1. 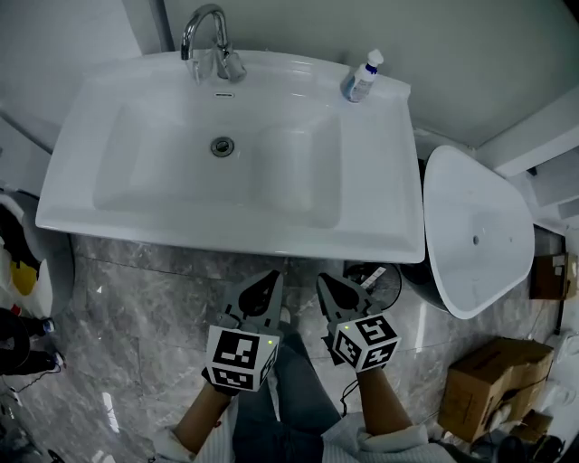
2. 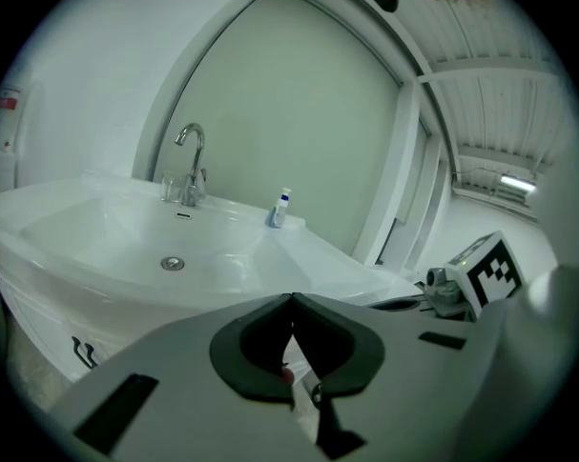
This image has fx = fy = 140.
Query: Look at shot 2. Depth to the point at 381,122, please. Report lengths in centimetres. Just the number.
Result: 93.7
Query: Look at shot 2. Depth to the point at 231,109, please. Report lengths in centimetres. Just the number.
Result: 53.4
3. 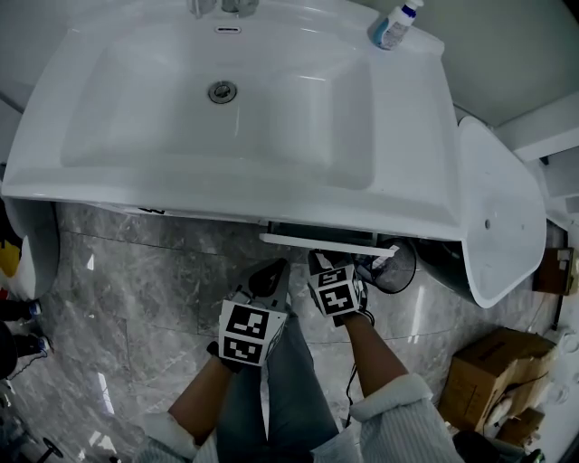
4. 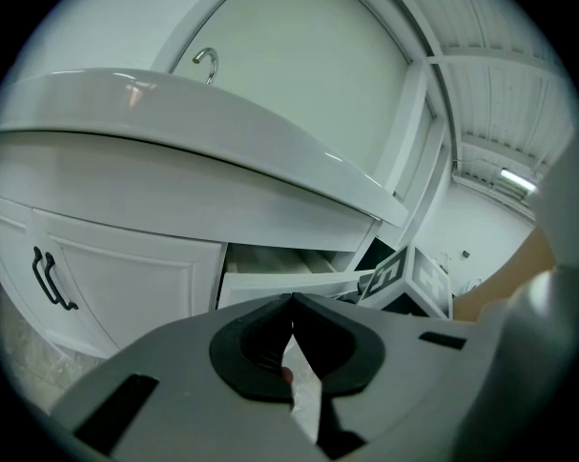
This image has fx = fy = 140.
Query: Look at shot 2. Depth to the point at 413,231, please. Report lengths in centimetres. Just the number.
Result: 158.8
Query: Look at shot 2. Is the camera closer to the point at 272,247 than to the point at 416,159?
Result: yes
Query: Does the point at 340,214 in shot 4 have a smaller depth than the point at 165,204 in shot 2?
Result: yes
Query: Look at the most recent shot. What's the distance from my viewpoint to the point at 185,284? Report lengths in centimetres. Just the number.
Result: 16.4
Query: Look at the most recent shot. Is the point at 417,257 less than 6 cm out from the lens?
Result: no
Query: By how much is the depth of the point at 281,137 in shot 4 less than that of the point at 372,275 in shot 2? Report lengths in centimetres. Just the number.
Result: 24.3
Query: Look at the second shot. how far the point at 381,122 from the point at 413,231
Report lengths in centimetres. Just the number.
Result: 145.7
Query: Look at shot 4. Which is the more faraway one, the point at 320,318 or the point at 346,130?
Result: point at 346,130
